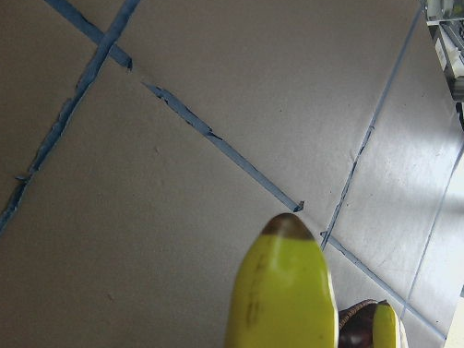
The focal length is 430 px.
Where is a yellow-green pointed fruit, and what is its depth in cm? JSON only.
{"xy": [280, 340], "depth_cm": 13.3}
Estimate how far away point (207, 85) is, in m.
0.380
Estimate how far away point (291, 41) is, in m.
0.455
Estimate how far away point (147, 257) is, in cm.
36.5
